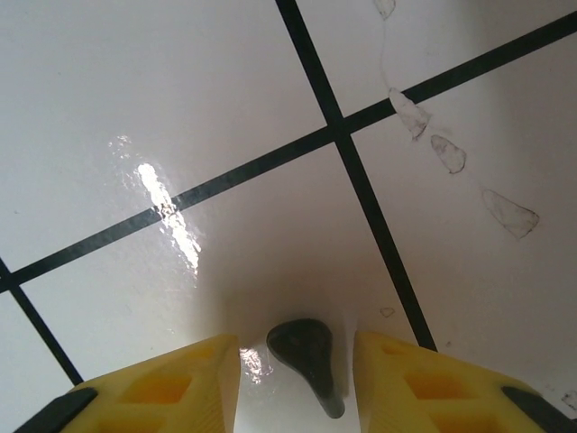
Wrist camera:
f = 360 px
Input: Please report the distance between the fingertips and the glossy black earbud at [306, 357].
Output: The gap from the gripper tips to the glossy black earbud at [306, 357] is around 0.5 centimetres.
